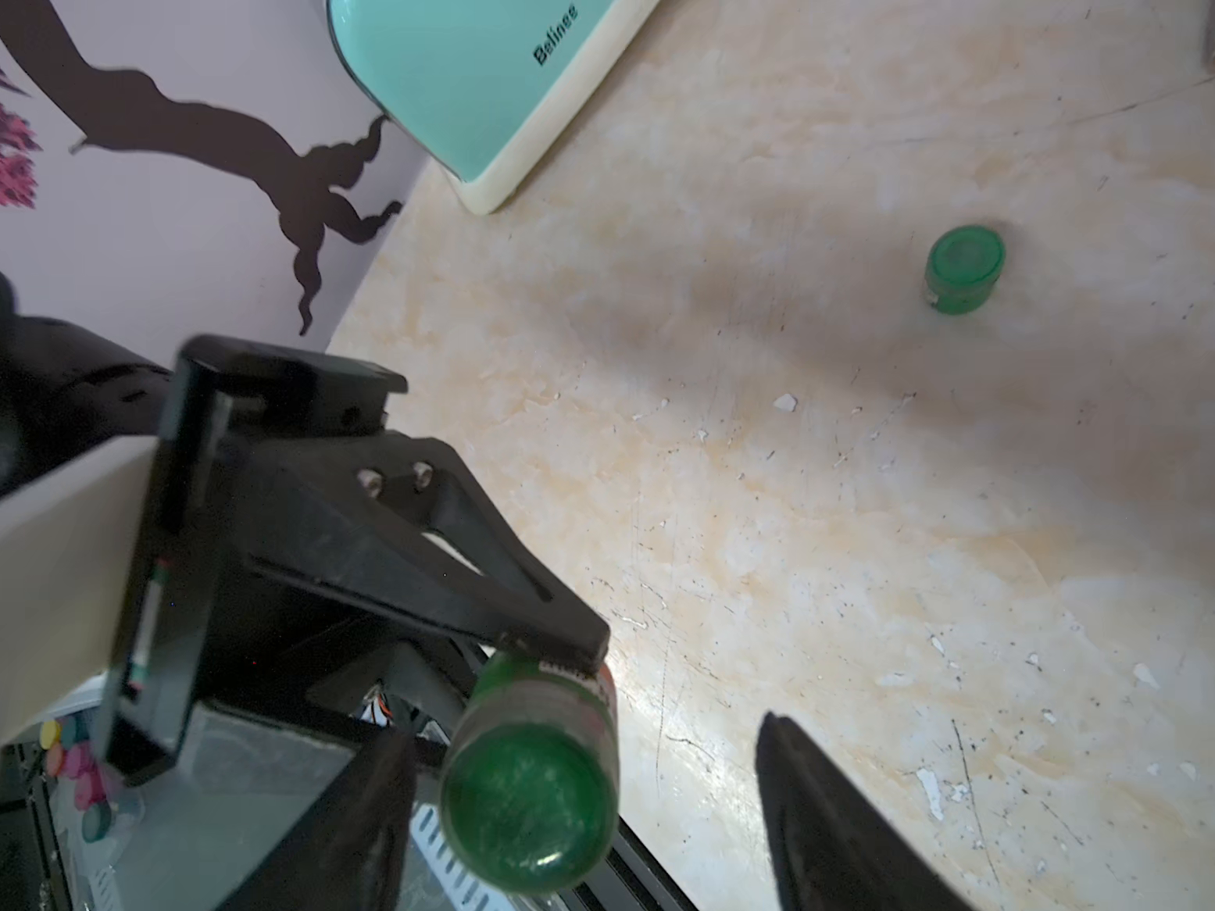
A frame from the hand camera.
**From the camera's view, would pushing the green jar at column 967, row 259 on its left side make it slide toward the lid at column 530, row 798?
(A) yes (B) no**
B

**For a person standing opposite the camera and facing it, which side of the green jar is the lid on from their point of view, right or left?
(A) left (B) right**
B

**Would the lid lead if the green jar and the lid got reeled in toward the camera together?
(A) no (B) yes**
B

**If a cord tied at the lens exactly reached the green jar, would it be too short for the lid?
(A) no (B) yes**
A

